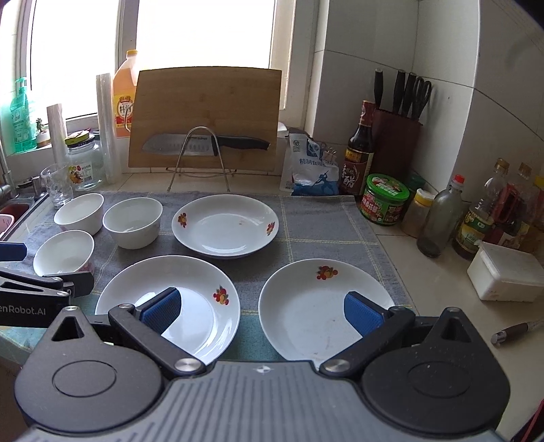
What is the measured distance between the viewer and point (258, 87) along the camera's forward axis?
520 mm

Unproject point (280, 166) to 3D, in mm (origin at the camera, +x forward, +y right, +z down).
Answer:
(664, 46, -178)

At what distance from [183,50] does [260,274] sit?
0.688 m

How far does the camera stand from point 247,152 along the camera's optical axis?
0.550m

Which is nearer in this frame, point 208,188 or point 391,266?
point 391,266

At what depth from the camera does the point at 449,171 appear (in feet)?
1.360

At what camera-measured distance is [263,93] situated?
52.5cm

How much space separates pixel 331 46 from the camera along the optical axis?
477 mm

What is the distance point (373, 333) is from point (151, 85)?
656mm

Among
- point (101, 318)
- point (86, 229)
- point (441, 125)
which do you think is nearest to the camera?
point (101, 318)

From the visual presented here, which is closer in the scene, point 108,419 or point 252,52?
point 108,419

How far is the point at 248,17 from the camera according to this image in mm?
548

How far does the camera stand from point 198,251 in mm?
358

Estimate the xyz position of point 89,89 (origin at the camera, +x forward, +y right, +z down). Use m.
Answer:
(0.618, -0.602, -0.496)

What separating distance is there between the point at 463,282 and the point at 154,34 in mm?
1020

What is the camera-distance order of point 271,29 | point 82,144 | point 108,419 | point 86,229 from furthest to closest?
point 271,29, point 82,144, point 86,229, point 108,419

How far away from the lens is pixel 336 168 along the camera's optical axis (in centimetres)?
58.3

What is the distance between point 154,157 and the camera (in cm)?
54.2

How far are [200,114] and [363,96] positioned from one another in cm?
41.3

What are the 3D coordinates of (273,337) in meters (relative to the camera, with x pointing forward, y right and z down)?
(0.271, 0.012, 0.118)

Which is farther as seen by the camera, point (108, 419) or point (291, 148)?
point (291, 148)

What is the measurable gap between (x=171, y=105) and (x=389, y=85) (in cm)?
55.3

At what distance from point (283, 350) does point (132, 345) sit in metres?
0.222
